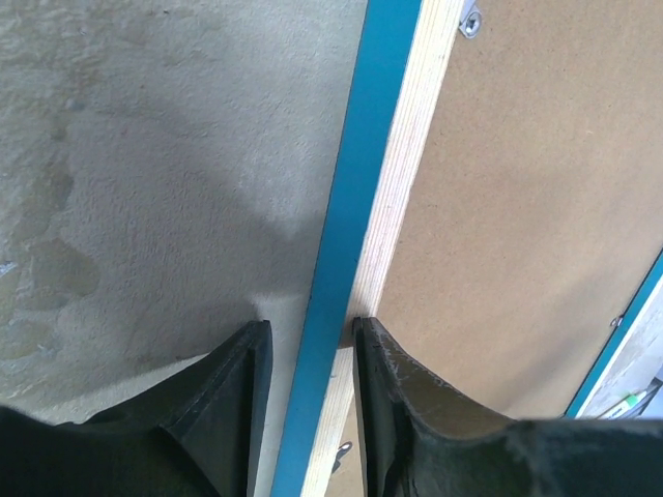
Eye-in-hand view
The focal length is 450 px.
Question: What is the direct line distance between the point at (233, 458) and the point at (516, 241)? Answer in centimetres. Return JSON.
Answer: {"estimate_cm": 16.2}

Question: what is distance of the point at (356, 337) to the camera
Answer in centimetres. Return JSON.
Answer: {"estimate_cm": 14.7}

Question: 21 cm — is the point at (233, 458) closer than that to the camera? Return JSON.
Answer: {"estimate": true}

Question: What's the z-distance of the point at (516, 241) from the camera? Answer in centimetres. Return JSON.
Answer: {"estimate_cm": 20.5}

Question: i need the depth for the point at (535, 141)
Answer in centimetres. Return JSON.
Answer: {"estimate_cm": 17.4}

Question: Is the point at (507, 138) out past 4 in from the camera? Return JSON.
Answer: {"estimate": true}

